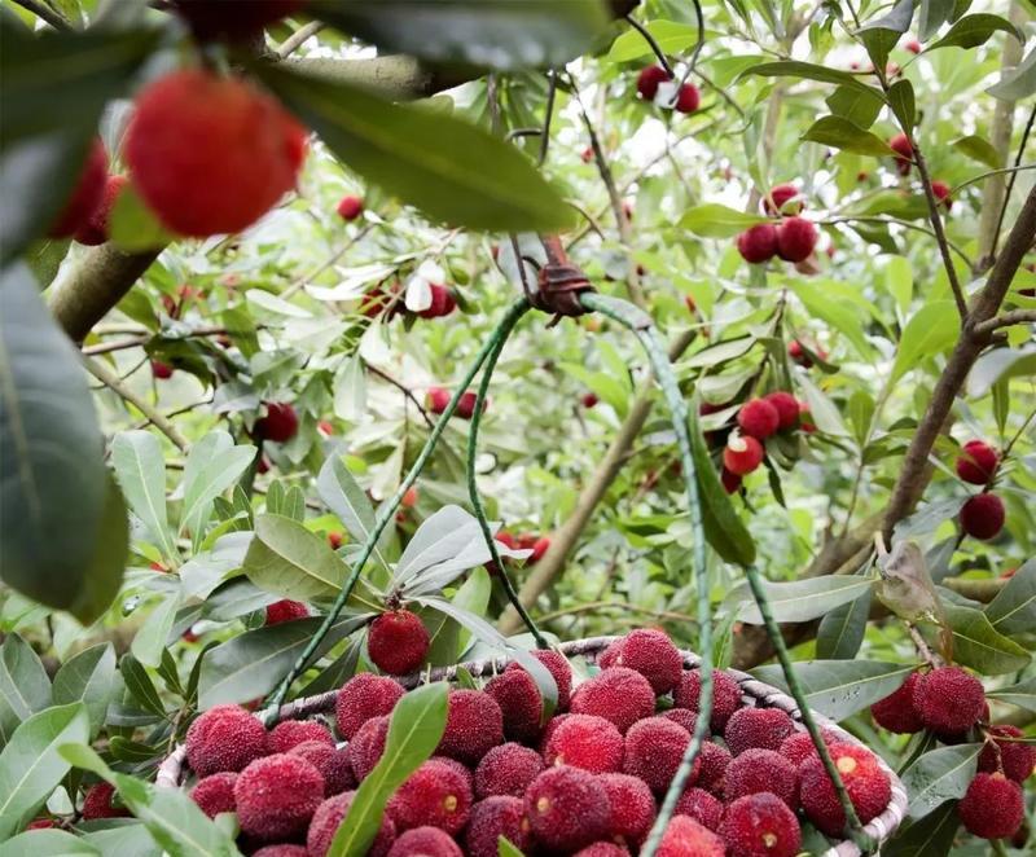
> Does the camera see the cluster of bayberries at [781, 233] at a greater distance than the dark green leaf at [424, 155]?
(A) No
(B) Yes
B
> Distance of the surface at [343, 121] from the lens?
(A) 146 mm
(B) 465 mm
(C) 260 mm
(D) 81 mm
C
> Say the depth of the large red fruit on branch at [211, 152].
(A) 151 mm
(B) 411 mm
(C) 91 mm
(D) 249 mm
D
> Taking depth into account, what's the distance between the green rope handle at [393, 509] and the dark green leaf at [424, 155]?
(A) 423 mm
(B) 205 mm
B
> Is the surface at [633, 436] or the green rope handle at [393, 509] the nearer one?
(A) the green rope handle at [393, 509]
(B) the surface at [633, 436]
A
